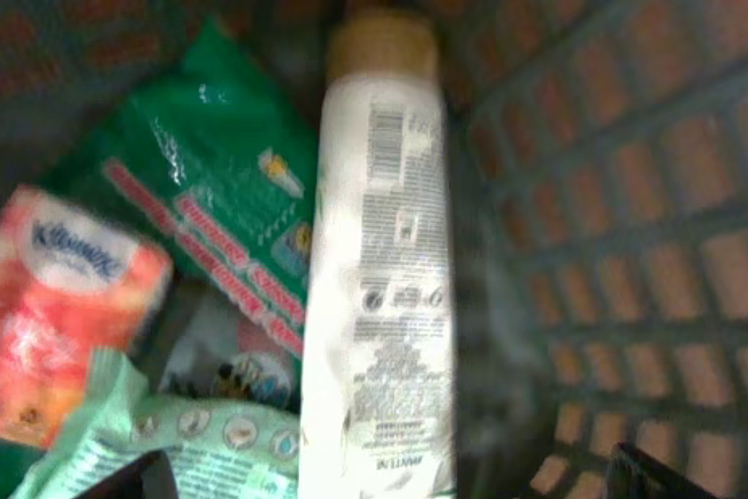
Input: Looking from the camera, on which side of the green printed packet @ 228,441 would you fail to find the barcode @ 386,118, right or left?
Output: left
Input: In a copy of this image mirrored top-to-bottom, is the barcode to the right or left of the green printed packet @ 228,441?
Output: right
